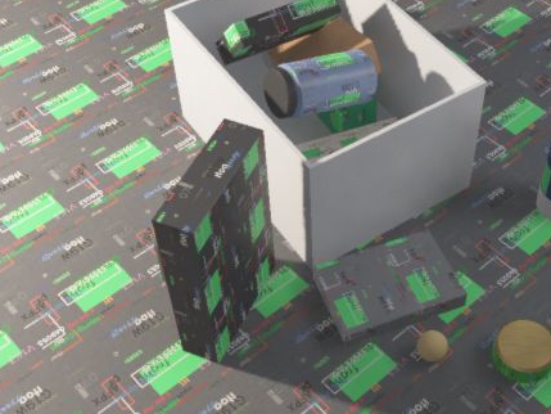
### Estimate the distance from the camera to the box at (278, 27). (Unit: feet) Just the number.
4.4

### Work out how far the ball at (432, 346) is from the point at (4, 219). (Unit: feet) Just the number.
2.3

### Give me the range from the camera to the point at (224, 260). (Unit: feet) Just the number.
3.8

### For the log: distance between the can at (524, 351) and the box at (278, 27), in feet? Just the number.
1.9

### How much is the distance from the point at (213, 39) to the point at (412, 201), in feet? Just the number.
1.4

